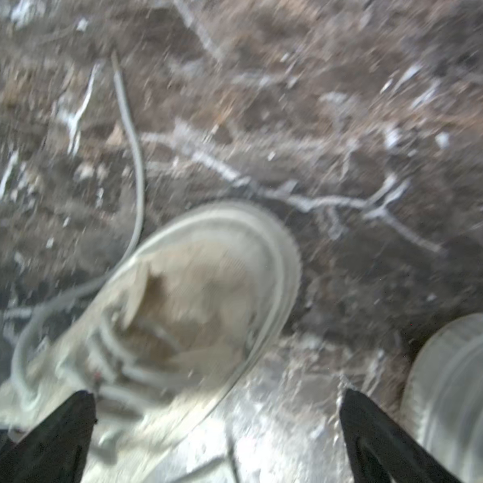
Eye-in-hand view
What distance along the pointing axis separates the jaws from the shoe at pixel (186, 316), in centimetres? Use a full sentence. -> Looking down the gripper's axis, the fingertips are behind the shoe at pixel (186, 316) by 4.8 centimetres.
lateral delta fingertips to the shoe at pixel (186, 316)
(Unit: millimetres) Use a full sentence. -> Centering the tool tip on the shoe at pixel (186, 316) calls for a sideways translation of 16 millimetres left.
